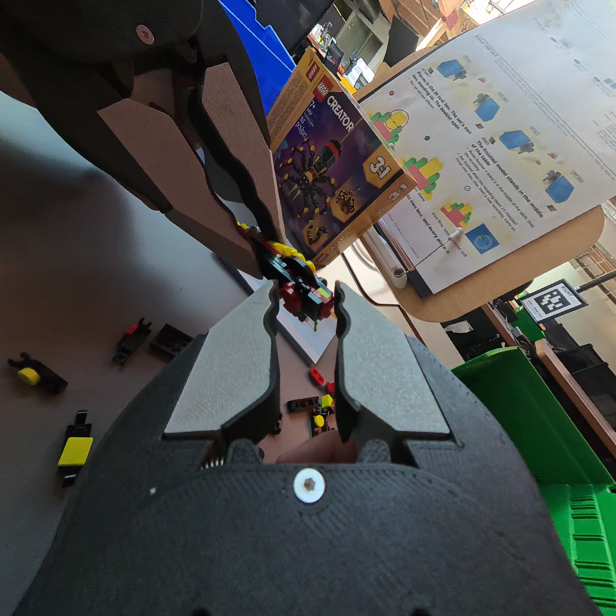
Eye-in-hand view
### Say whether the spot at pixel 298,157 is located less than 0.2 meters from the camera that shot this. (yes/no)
no

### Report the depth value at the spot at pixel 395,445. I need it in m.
0.063 meters

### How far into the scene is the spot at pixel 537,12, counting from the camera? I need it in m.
0.349 meters

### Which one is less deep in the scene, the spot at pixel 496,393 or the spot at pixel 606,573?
the spot at pixel 606,573

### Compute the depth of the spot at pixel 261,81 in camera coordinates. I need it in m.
0.349 meters

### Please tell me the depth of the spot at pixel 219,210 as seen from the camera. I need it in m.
0.133 meters

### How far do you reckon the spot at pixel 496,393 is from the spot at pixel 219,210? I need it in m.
0.523 meters

